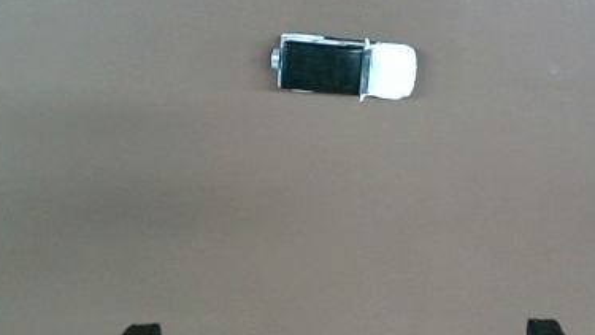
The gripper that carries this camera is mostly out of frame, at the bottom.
(1) How far away is the white jeep toy at (345, 69) from the hand's fingertips in centimeters?
Solution: The gap is 39.0 cm.
